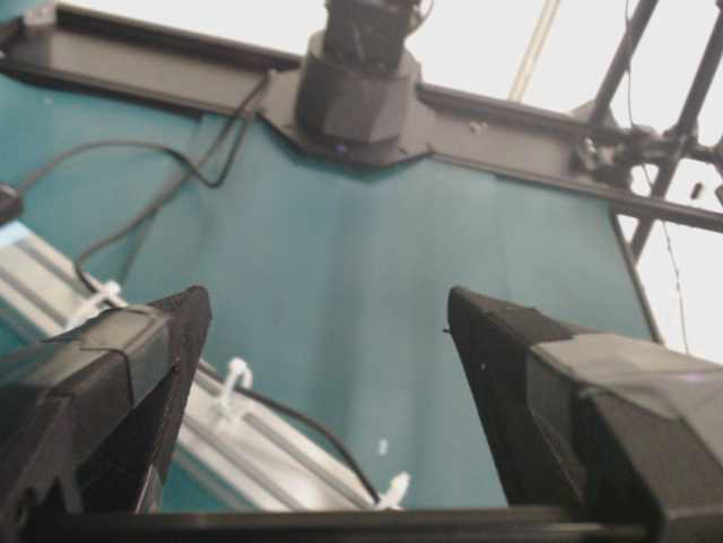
closest to cam between the spot at (533, 19) and the spot at (436, 326)?
Answer:
the spot at (436, 326)
How far is the spot at (73, 267) away from the spot at (379, 17) in centimeters?
Answer:
40.8 centimeters
what depth is the rail at (261, 464) at
Use centimeters.
Answer:
44.2 centimeters
